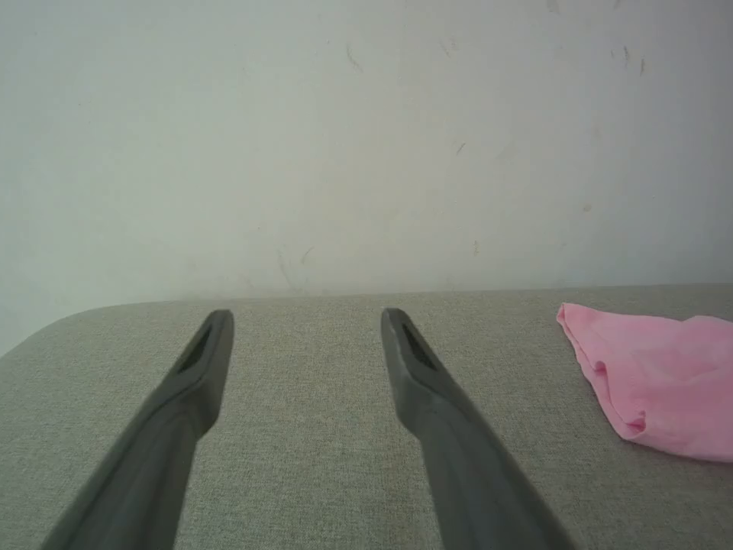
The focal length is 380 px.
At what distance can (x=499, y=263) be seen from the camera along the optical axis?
526mm

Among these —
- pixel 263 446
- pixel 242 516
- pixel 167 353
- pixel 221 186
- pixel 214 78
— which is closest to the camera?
pixel 242 516

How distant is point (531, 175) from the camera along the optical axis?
0.465 metres

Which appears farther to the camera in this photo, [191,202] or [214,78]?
[191,202]

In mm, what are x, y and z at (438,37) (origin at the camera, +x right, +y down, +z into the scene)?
(75, -246, 391)

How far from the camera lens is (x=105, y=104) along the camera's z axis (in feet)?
1.373

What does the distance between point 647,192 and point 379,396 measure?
0.428 metres

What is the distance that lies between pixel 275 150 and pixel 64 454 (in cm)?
36.7

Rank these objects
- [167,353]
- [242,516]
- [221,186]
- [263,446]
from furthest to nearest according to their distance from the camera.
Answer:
[221,186], [167,353], [263,446], [242,516]

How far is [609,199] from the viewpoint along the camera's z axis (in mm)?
478

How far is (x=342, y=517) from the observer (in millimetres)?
186

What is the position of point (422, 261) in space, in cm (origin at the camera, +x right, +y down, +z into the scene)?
(7.5, -1.8, 52.7)

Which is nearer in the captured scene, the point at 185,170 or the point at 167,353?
the point at 167,353

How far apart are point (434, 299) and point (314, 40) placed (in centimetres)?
30.3

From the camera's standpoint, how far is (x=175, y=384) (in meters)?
0.070

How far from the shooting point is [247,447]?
8.77 inches

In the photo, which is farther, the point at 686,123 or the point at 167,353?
the point at 686,123

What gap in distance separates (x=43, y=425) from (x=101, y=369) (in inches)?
2.55

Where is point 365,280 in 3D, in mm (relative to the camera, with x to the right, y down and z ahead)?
(-3, 9, 546)

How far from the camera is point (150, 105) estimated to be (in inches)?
16.57

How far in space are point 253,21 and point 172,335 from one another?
0.341 m

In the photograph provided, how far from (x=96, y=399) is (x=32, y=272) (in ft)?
1.438

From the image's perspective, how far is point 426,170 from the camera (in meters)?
0.463
